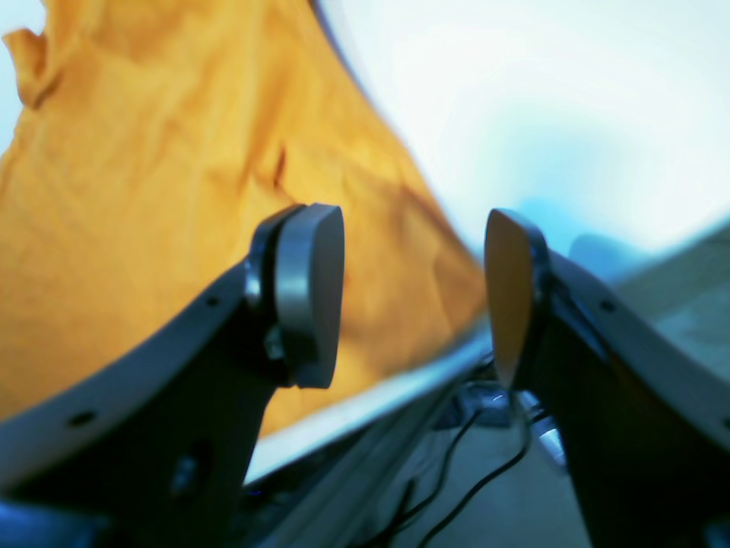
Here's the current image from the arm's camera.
* **the surface at (593, 287) distance from lens (m):** 0.079
* **the surface at (428, 330) range from camera (m):** 0.201
* **depth of the surface at (226, 460) (m):** 0.080
* **deeper of the surface at (542, 147) and the surface at (355, 93):** surface at (355, 93)
* **the surface at (226, 460) / the surface at (593, 287) distance (m):** 0.078
* **the surface at (555, 138) to the surface at (428, 330) dist (m):** 0.102
